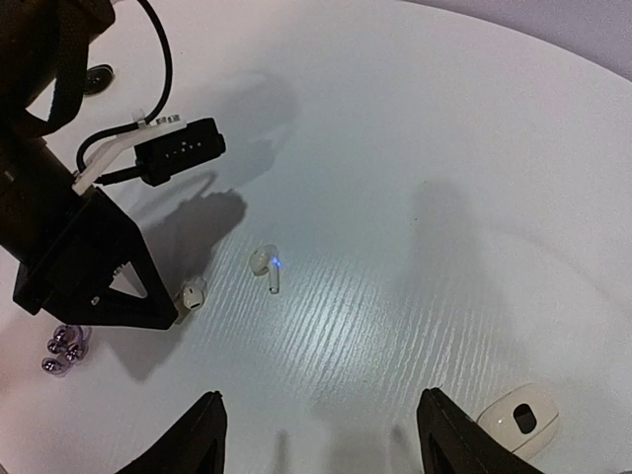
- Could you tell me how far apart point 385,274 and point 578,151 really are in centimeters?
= 24.4
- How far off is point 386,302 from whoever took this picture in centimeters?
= 21.2
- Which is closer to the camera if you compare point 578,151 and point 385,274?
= point 385,274
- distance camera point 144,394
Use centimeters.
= 19.2
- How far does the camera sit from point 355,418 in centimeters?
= 18.1
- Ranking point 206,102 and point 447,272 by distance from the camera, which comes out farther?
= point 206,102
